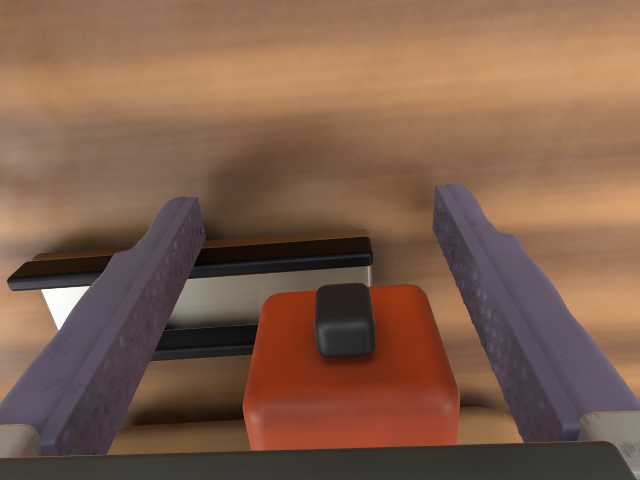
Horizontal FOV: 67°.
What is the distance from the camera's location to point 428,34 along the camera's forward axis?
0.494ft

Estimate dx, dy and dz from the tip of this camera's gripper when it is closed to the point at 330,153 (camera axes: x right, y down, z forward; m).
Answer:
(0.005, -0.021, 0.001)

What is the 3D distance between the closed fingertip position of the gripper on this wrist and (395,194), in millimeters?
31

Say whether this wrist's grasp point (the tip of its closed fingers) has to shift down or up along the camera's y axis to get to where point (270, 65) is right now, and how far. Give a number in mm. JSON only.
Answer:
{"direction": "up", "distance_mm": 47}

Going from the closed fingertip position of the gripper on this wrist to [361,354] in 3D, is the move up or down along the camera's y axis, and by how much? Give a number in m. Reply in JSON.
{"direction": "down", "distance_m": 0.036}

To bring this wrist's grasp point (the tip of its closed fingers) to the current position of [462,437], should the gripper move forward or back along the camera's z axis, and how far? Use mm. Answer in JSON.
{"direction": "forward", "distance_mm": 27}

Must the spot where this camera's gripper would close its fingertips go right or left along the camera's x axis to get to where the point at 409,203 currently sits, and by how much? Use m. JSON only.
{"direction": "right", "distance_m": 0.034}

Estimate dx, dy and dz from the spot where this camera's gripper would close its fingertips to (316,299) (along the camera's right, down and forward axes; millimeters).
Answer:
(0, 24, -49)

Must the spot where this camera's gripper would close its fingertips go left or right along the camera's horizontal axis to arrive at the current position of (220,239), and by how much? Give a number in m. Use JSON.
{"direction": "left", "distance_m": 0.037}

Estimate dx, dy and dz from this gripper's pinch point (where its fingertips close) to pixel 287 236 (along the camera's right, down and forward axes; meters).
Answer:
(-0.011, 0.008, 0.013)

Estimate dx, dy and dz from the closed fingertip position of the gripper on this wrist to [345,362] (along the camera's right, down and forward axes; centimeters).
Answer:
(0.7, 3.9, -5.5)

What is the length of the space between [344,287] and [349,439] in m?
0.035

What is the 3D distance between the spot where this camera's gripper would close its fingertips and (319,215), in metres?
0.012

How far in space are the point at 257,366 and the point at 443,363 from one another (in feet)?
0.144

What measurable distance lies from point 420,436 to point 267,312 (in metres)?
0.052

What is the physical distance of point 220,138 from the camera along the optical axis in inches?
6.55

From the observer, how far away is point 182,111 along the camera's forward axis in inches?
6.39

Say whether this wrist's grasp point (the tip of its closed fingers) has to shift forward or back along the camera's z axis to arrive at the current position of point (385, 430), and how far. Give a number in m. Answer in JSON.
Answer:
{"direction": "back", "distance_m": 0.062}

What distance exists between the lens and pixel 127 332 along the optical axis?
10.6cm

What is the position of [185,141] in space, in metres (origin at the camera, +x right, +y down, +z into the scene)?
(-0.047, -0.034, 0.167)
